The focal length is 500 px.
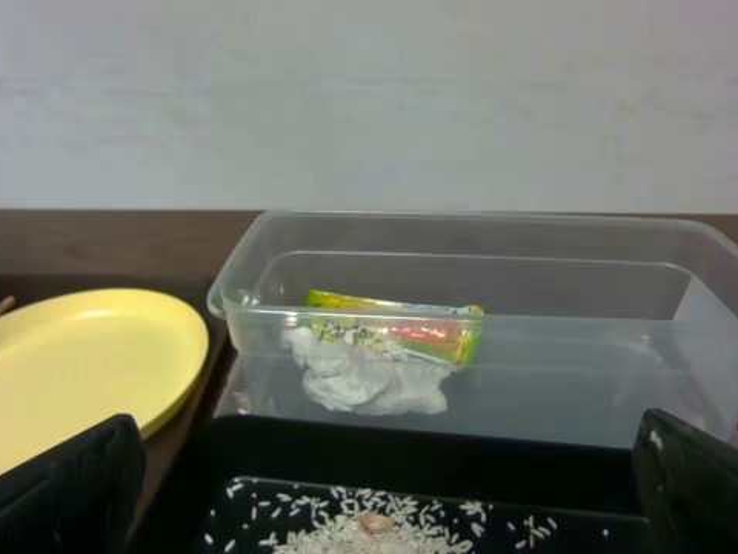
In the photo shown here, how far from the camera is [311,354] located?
283 millimetres

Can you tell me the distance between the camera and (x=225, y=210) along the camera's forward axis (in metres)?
0.622

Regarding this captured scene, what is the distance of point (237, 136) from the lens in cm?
57.4

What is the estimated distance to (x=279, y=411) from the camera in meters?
0.311

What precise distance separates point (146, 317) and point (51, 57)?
1.114 ft

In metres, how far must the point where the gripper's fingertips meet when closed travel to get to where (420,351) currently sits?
0.179

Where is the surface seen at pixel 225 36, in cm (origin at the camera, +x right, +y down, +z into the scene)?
(-15.0, -25.1, 52.0)

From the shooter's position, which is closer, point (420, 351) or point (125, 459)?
point (125, 459)

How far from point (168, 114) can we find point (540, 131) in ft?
1.382

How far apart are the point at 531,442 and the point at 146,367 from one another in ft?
0.876

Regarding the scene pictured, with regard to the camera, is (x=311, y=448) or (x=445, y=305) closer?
(x=311, y=448)

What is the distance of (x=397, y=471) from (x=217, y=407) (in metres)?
0.128

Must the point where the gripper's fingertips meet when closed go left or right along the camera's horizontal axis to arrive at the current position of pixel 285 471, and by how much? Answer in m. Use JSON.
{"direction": "left", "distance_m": 0.048}

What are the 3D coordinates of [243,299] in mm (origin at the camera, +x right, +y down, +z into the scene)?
(-75, 13, 303)

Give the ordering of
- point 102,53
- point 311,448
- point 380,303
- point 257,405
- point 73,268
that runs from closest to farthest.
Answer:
point 311,448, point 257,405, point 380,303, point 73,268, point 102,53

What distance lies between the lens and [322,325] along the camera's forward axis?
0.267 metres

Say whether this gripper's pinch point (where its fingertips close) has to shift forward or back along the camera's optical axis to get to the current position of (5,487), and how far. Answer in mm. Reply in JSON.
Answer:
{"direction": "back", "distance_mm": 28}

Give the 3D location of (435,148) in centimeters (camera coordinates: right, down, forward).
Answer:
(7.8, -14.9, 57.6)

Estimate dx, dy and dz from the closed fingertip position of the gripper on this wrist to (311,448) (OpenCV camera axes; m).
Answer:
(-0.033, 0.059, 0.176)

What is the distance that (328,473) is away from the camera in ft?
0.906

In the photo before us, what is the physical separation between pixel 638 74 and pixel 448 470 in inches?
19.05

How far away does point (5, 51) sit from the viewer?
533mm

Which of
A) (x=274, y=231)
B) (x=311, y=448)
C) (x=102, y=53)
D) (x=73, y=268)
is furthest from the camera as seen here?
(x=102, y=53)

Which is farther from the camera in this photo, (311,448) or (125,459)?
(311,448)

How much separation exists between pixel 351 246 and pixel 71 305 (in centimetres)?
23.4

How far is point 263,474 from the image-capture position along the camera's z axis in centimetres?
28.1

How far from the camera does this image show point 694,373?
263 mm
